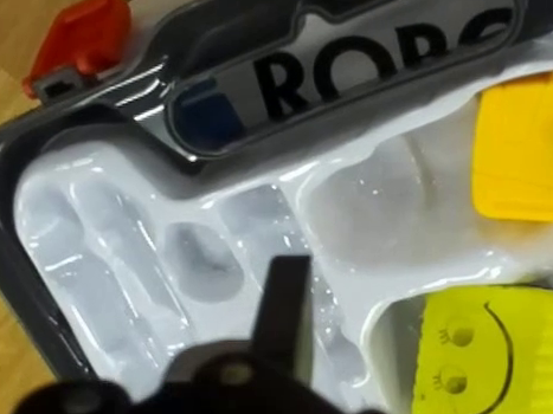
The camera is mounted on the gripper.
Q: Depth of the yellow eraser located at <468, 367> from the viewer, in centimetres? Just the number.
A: 25.8
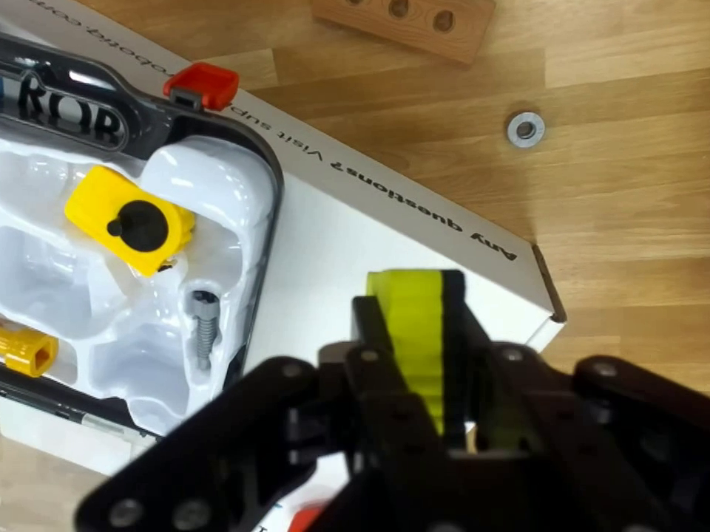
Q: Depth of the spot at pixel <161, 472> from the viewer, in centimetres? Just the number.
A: 8.7
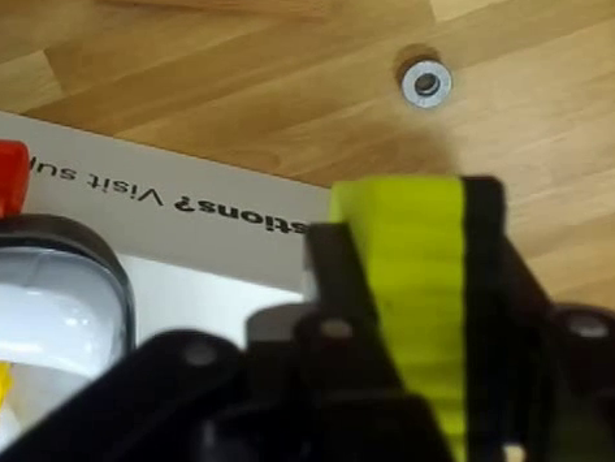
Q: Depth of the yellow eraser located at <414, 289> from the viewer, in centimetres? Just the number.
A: 15.0
